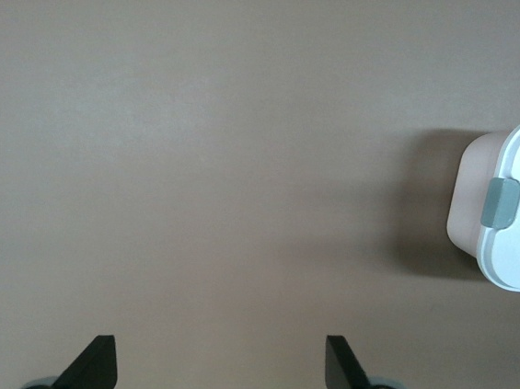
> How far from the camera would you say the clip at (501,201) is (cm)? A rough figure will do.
46
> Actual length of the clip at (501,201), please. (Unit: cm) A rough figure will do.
7
